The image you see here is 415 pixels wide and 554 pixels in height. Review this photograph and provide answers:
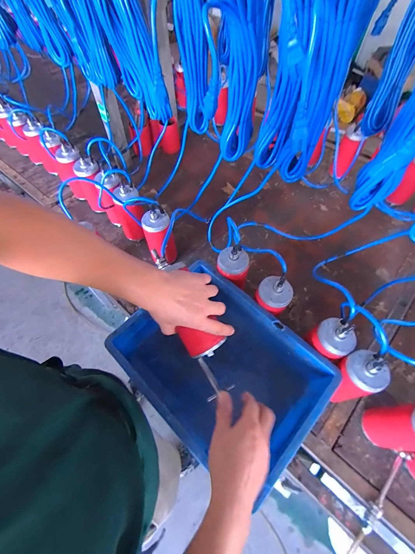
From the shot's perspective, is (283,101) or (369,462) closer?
(283,101)

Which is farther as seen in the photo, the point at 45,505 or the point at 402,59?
the point at 402,59

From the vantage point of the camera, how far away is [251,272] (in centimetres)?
81.6

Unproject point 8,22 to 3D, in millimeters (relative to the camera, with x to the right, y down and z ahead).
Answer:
(-676, -865, 865)

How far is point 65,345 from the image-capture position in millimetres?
1449

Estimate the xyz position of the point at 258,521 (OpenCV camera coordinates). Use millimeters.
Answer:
(210, 1010, 1056)

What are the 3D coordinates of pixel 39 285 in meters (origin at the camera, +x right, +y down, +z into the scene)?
(-1.082, 0.056, 1.639)

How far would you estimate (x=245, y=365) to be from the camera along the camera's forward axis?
59.6cm

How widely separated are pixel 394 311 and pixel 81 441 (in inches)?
30.91

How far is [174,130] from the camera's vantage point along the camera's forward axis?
105.1 cm

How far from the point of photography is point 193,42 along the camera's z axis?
1.513 feet

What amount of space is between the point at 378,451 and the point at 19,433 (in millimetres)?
670

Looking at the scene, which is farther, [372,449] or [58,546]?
[372,449]

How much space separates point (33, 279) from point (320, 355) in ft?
5.76

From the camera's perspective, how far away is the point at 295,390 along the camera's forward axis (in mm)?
549

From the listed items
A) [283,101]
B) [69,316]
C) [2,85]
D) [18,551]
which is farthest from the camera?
[69,316]

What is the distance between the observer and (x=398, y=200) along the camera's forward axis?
88.9cm

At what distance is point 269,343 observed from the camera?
0.59 m

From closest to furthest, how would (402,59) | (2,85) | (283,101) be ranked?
(283,101) < (402,59) < (2,85)

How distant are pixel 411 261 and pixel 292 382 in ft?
1.90

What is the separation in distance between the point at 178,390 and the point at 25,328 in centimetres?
139.6

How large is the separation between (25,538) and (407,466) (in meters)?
0.68

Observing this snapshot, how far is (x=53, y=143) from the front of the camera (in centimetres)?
85.3
